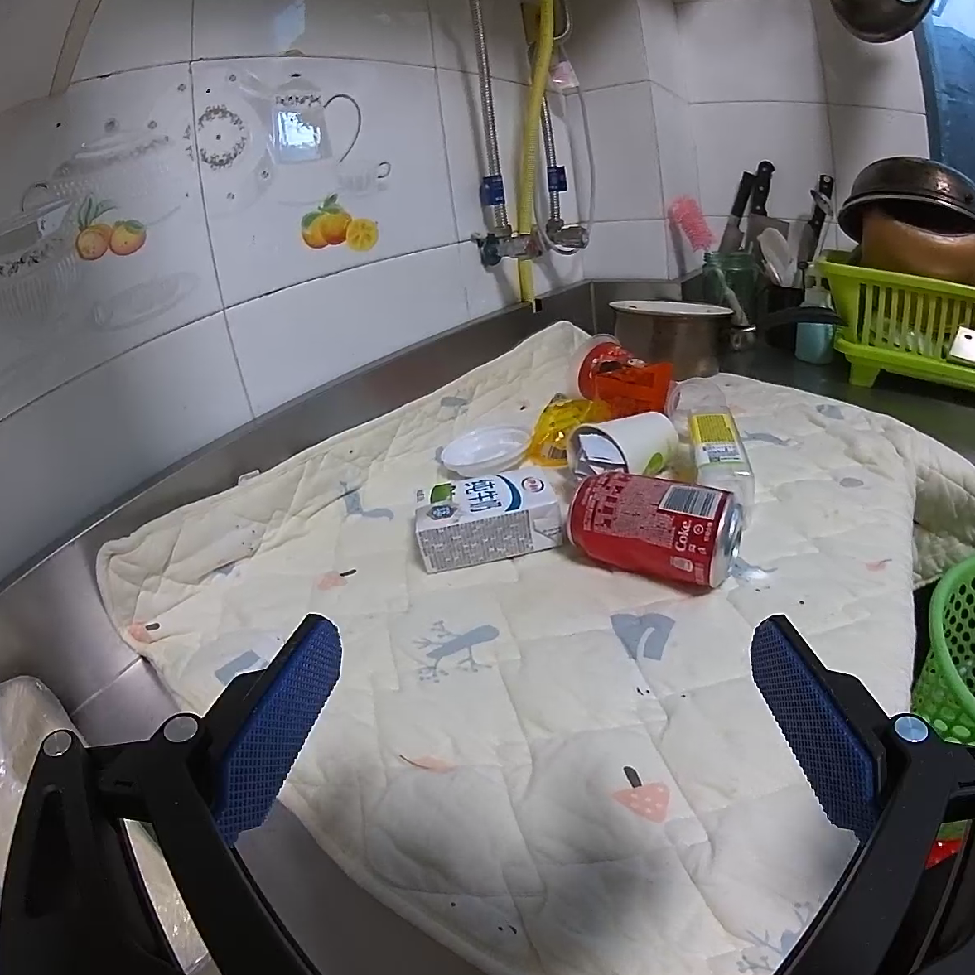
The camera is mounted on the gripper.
I want a half-size crop that includes the paper cup at (x=639, y=443). Which half do I discard, right or left?
A. left
B. right
Answer: A.
If this photo were rotated a quarter turn clockwise, which part would the can at (x=681, y=533) end up in, top or bottom?
A. top
B. bottom
Answer: B.
Bucketing x into two bins where bin 0 is the right half, which does the paper cup at (x=639, y=443) fall in, column 0 or column 1?
A. column 0
B. column 1
Answer: A.
To move the green basket at (x=902, y=320) toward the frame edge it is already nearest, should the wrist yaw right or left?
A. right
B. left
Answer: B.
